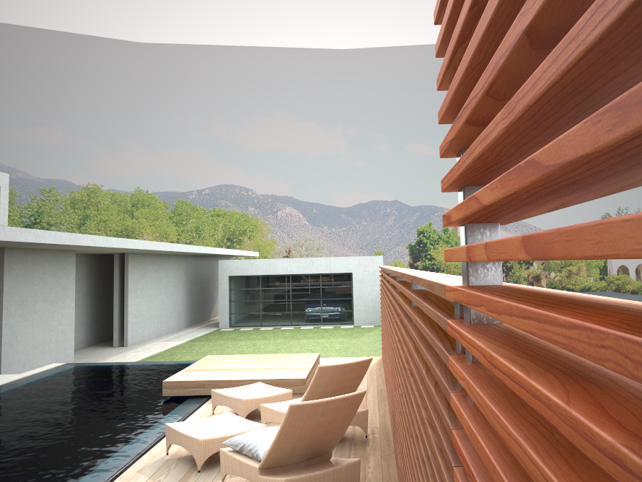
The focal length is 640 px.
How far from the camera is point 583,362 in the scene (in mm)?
868

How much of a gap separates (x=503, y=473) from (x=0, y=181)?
1166cm

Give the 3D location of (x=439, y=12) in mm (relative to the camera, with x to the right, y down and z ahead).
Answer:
(286, -551, 1498)

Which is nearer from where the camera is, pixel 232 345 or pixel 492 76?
pixel 492 76

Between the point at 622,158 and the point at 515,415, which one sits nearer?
the point at 622,158

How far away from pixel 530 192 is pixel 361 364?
5958mm

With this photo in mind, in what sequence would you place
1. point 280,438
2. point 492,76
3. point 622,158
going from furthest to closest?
point 280,438 > point 492,76 > point 622,158

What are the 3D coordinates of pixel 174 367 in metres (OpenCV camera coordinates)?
(-2.68, 2.31, 11.96)

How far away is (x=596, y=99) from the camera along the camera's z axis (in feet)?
2.21

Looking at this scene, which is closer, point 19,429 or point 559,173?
point 559,173

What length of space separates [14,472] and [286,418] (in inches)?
119

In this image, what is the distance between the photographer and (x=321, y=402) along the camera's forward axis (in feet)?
15.5

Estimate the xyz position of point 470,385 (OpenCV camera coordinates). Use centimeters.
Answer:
(28, 27, 122)

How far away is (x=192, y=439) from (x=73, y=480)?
105cm

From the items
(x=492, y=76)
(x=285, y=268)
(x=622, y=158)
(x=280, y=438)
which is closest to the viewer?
(x=622, y=158)

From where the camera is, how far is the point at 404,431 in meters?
4.19

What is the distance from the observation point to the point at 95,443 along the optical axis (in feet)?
22.8

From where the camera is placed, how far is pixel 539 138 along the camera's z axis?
89cm

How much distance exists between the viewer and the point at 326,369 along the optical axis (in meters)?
6.35

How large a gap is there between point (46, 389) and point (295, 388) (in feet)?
13.4

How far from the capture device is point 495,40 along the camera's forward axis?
0.97 meters

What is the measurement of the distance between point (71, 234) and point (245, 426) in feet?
29.0

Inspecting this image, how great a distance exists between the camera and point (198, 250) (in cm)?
2354
